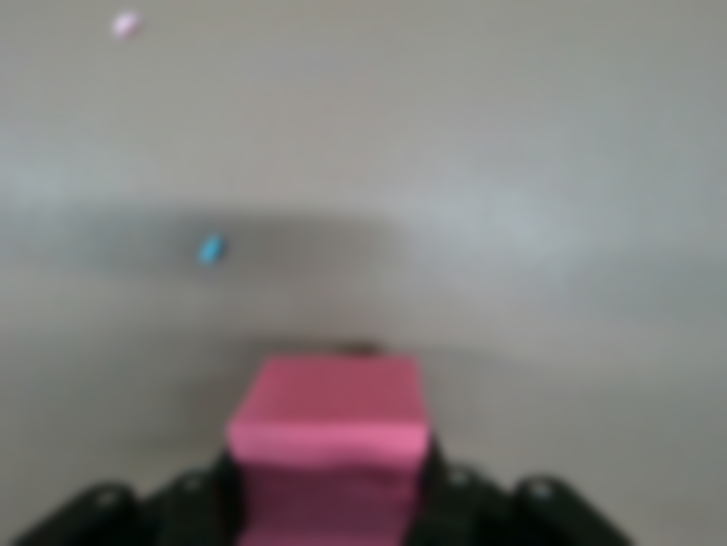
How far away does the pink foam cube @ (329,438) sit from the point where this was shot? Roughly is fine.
0.12 m.
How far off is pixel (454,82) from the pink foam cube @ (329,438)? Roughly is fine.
0.16 m.
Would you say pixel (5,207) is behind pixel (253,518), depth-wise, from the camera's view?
Yes.
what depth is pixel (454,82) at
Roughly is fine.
0.20 m.
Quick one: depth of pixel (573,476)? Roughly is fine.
0.22 m.
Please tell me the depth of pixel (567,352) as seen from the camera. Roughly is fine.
0.21 m.
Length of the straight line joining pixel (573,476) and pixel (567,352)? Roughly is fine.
0.06 m.
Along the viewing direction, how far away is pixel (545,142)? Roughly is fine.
0.20 m.
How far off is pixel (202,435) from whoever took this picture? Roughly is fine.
0.22 m.
